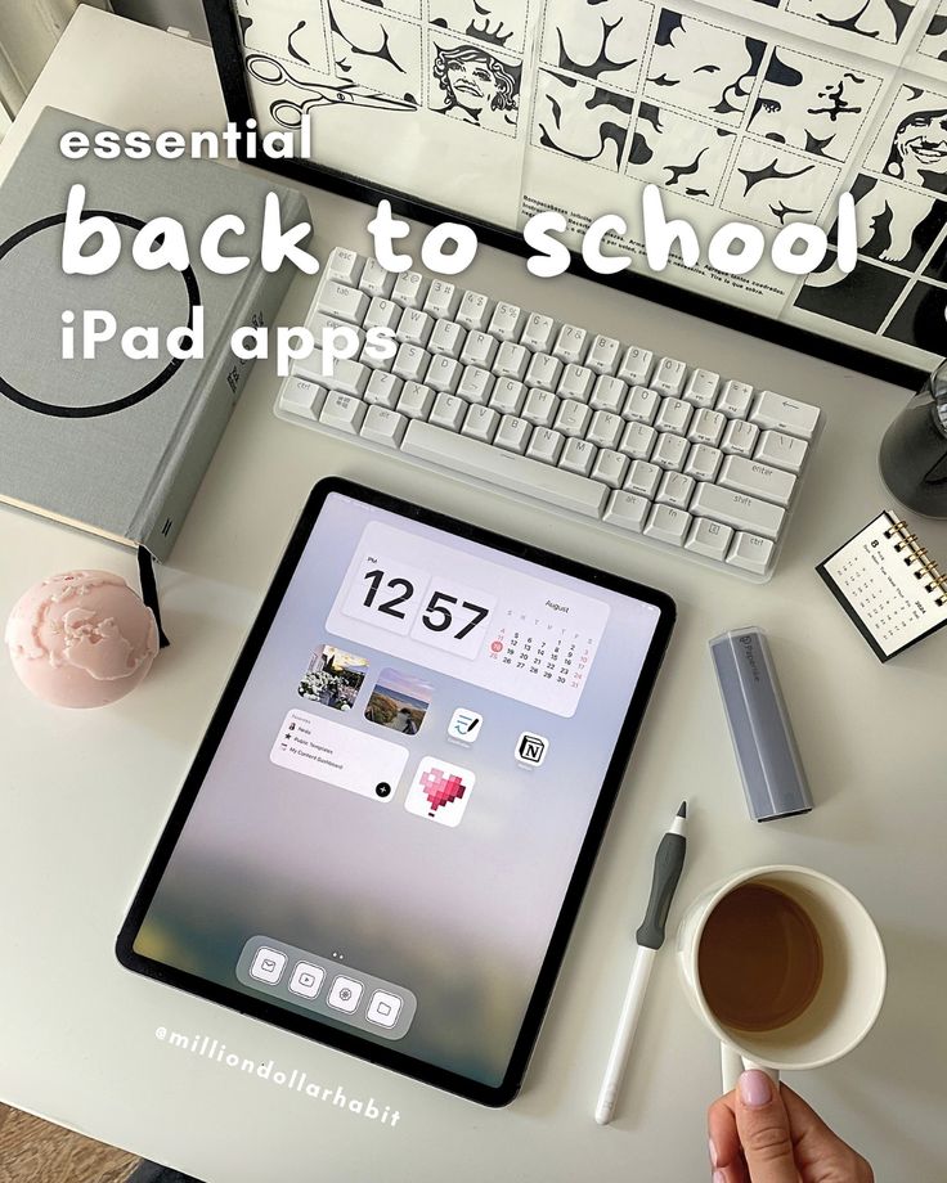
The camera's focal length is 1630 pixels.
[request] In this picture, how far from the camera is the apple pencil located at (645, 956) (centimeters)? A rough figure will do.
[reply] Approximately 79 centimeters.
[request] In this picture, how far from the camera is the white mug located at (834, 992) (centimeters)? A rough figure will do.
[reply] Approximately 75 centimeters.
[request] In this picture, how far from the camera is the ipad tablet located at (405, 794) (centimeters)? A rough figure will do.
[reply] Approximately 80 centimeters.
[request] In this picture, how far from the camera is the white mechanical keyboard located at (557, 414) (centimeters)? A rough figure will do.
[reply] Approximately 83 centimeters.
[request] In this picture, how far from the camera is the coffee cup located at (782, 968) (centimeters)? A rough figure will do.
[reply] Approximately 77 centimeters.
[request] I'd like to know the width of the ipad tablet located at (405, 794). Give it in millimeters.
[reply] Approximately 198 millimeters.
